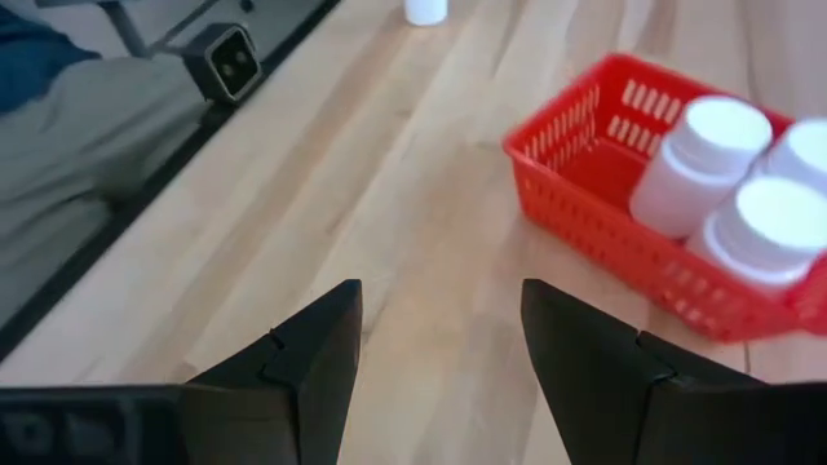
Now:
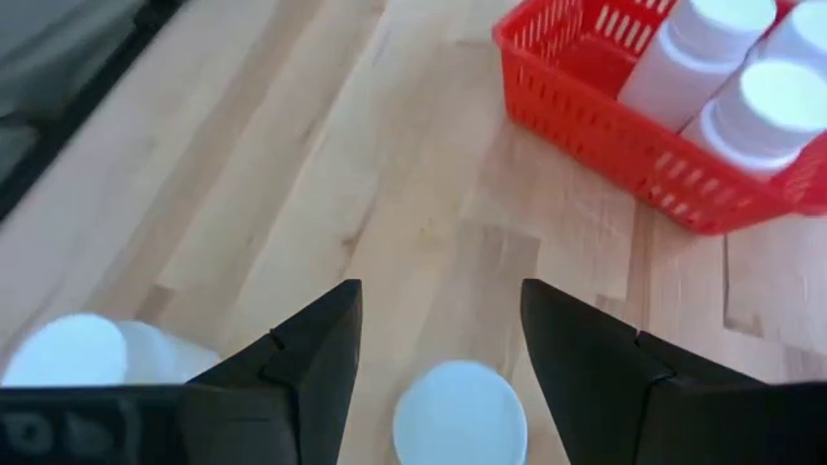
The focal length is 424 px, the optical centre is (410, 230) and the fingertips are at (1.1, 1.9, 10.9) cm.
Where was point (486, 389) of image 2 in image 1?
out of view
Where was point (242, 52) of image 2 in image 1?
[284, 151]
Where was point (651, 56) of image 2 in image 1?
[655, 166]
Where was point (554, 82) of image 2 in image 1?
[561, 189]
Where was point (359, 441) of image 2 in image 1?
out of view
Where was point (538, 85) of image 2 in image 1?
[546, 192]
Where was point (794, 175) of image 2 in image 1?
[805, 291]
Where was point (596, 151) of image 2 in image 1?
[605, 254]
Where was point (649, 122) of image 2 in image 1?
[652, 231]
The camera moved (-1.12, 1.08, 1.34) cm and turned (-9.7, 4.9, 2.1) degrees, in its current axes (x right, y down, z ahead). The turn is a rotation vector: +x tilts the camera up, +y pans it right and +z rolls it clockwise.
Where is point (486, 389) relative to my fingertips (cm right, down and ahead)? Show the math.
Same point in image 1: out of view, so can't triangulate
Depth by eye: about 13.5 cm
Right of the camera = (x - centre x) * depth / focal length = (486 - 410) * 13.5 / 424 = 2.4 cm
Down from the camera = (y - centre y) * depth / focal length = (389 - 230) * 13.5 / 424 = 5.1 cm
Offset = (right, down, depth) - fingertips = (2.4, 5.1, 13.5) - (1.1, 1.9, 10.9) = (1.3, 3.2, 2.6) cm
Between the fingers? no
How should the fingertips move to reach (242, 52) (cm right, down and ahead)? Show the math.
Same point in image 1: (284, 151)
Lens distortion: small, but the parallax is too slight for a reliable depth
Depth by eye: about 27.5 cm
Right of the camera: about -11.1 cm
Down from the camera: about -11.7 cm
Offset = (right, down, depth) - fingertips = (-11.1, -11.7, 27.5) - (1.1, 1.9, 10.9) = (-12.2, -13.6, 16.6) cm
Between the fingers? no
